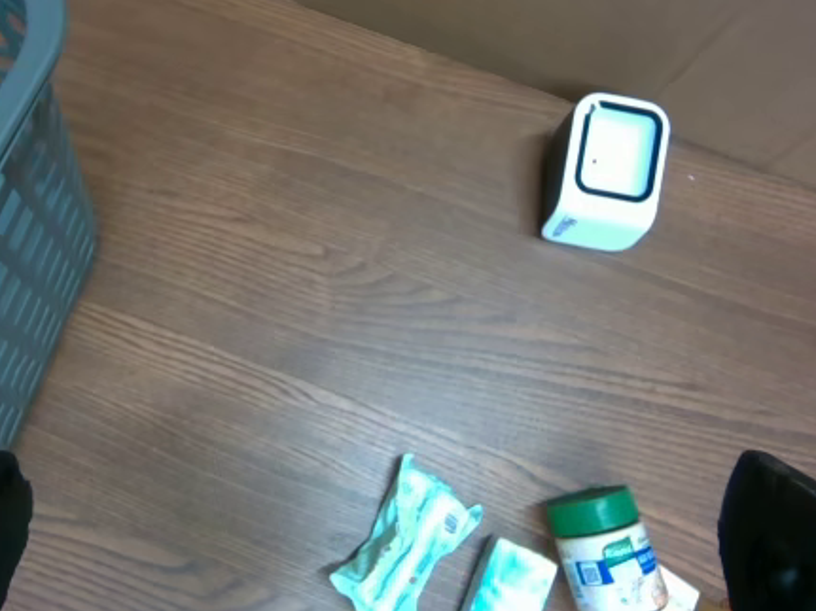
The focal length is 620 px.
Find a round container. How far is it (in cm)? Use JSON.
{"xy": [606, 553], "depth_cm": 44.8}
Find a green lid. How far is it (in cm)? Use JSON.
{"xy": [597, 509], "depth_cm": 46.0}
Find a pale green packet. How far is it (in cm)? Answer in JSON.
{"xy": [425, 524], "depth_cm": 47.6}
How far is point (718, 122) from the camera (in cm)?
61.9
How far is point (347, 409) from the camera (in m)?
0.527
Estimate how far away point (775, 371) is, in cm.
58.0
